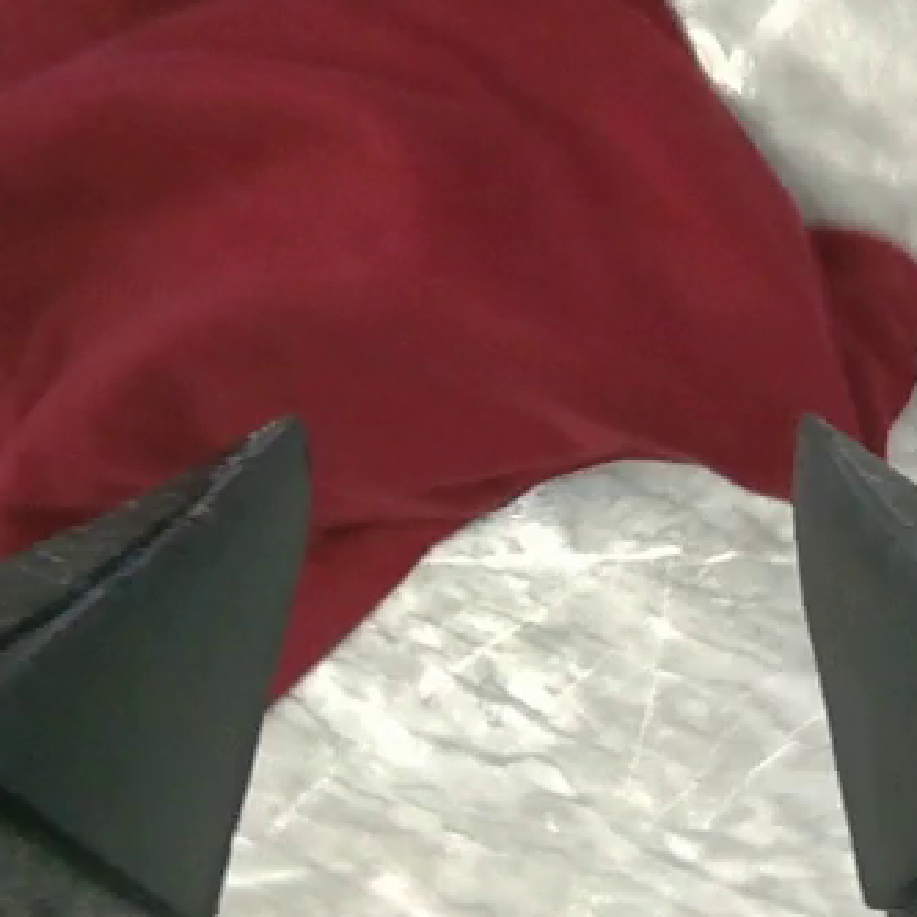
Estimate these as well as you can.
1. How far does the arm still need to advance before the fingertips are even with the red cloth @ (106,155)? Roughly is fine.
I'd say 14cm.
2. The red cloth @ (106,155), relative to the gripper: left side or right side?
From what I can see, left.
